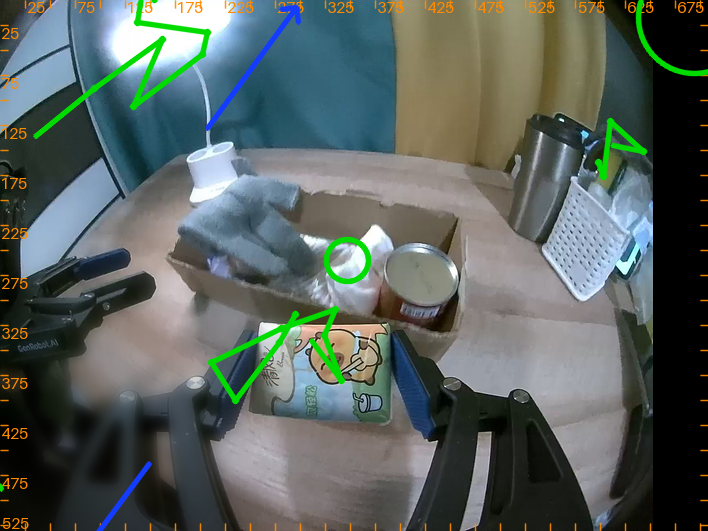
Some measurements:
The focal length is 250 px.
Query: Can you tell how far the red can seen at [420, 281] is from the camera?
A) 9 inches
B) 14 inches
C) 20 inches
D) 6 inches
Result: D) 6 inches
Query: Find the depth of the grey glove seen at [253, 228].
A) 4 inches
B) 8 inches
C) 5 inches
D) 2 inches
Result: B) 8 inches
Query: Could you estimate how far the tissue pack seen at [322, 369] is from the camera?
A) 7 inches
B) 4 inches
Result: B) 4 inches
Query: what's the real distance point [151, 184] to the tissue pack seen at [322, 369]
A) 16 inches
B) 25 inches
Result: B) 25 inches
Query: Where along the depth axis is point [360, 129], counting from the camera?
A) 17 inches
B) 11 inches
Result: A) 17 inches
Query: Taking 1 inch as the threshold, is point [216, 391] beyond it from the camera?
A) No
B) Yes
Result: B) Yes
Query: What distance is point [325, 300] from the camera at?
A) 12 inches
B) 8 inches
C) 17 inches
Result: B) 8 inches
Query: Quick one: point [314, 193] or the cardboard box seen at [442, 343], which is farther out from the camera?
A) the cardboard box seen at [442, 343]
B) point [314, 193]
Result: B) point [314, 193]
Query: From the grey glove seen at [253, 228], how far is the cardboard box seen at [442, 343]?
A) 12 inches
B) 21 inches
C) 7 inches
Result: C) 7 inches
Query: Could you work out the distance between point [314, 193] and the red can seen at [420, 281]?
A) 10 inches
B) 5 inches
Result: B) 5 inches
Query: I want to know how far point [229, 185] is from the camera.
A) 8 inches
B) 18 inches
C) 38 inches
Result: A) 8 inches
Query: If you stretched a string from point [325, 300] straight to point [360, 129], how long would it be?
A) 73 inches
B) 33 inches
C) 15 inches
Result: C) 15 inches
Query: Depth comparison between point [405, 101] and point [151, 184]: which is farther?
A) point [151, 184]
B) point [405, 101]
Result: A) point [151, 184]
